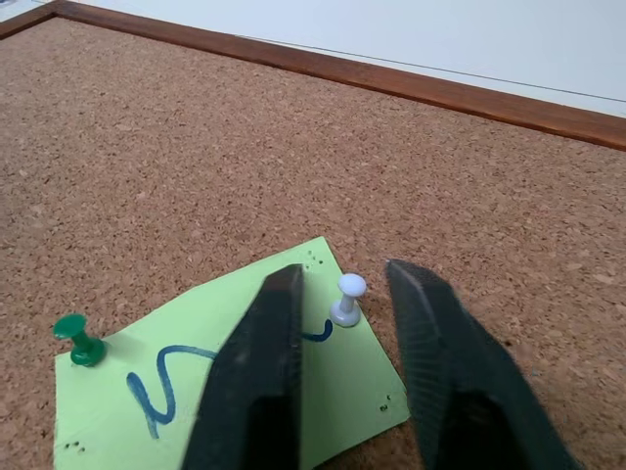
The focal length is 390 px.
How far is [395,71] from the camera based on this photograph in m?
0.176

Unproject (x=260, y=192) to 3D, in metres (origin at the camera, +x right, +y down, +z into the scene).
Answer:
(-0.016, -0.015, 0.134)

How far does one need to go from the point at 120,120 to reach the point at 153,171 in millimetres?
43

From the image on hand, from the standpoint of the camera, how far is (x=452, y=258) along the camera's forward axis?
11.2 centimetres

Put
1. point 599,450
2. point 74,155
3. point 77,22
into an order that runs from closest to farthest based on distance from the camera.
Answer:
point 599,450
point 74,155
point 77,22

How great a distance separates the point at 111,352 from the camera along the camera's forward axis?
0.098 meters

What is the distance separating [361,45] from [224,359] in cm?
21.3

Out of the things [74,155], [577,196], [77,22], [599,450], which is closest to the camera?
[599,450]

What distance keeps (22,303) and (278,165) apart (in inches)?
3.57

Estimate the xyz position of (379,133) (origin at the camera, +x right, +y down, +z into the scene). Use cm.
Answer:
(2.8, -4.0, 15.1)

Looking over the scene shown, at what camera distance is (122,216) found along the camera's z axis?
0.130m

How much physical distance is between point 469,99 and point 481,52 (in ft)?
0.248

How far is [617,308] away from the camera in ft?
0.326

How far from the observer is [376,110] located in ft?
0.532

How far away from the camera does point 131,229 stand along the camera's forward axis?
126 mm

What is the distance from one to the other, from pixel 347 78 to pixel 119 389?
0.499 feet

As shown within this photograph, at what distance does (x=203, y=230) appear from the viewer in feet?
0.407

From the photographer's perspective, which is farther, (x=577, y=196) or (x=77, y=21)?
(x=77, y=21)

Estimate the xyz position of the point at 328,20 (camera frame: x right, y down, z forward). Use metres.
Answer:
(0.014, -0.142, 0.251)

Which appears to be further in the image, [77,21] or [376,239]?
[77,21]

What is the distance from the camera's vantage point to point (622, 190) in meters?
0.126

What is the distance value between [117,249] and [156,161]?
0.043m
